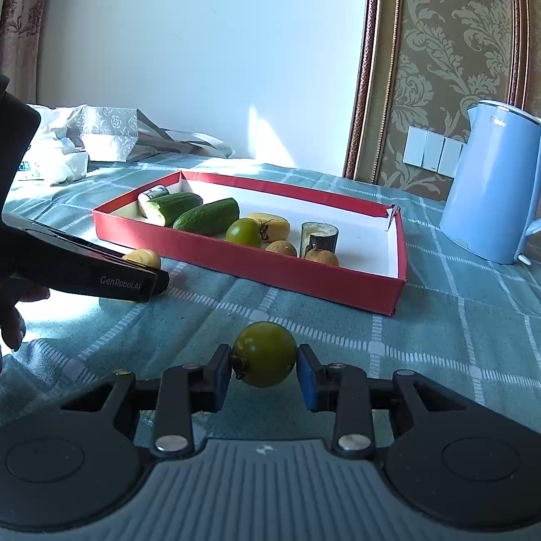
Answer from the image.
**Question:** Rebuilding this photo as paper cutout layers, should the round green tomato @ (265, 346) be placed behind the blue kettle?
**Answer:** no

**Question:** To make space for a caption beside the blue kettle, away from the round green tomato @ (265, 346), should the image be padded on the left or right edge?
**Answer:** right

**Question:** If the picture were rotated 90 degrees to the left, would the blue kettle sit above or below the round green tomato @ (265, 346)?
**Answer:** above

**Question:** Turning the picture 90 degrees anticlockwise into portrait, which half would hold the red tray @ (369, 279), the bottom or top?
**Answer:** top

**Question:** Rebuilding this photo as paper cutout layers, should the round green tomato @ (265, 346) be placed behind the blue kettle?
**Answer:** no

